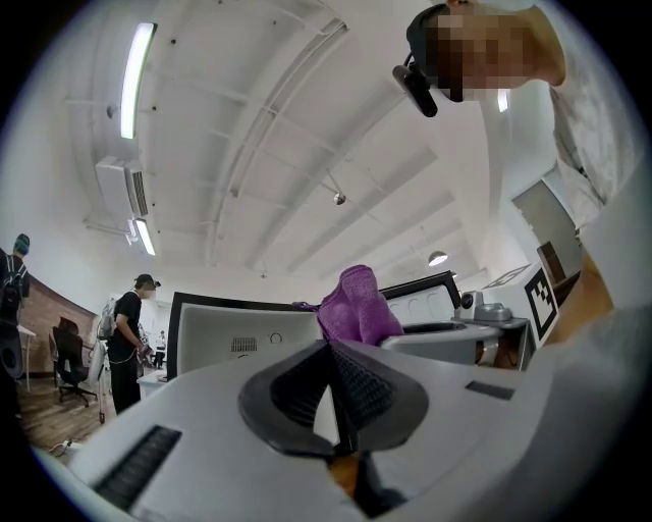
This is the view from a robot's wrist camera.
Query: Based on this photo, what's the distance between the surface at [442, 178] and the surface at [355, 365]?
Result: about 4.11 metres
Query: How distant is the cloth seen at [358, 307] from the surface at [347, 394]?
Result: about 0.07 metres
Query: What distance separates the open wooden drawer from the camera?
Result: no open wooden drawer visible
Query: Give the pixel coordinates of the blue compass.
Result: not in frame
Query: Figure out whether the surface at [410, 160] or the surface at [367, 135] is nearer the camera.
Result: the surface at [367, 135]
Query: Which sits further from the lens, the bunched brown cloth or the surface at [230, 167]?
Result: not in view
